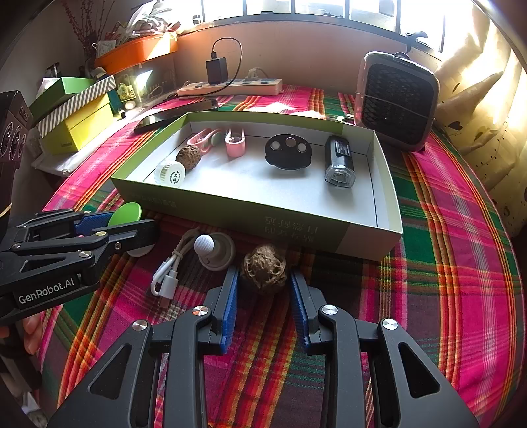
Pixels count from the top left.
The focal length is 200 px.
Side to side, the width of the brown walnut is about 25 millimeters.
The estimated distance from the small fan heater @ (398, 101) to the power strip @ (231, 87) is 343 millimeters.
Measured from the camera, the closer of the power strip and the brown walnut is the brown walnut.
